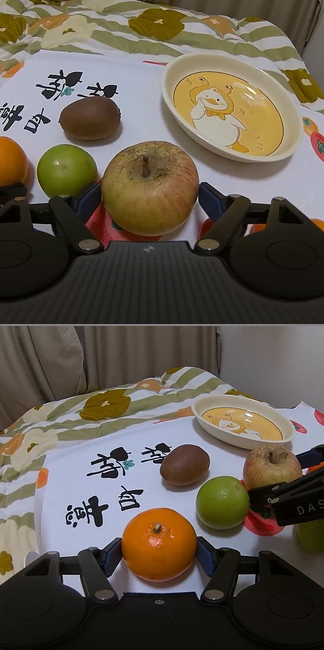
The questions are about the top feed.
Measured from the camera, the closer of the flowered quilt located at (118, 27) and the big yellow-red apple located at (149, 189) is the big yellow-red apple.
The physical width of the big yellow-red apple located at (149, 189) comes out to 61 millimetres.
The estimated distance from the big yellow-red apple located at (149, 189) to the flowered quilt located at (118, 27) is 842 millimetres.
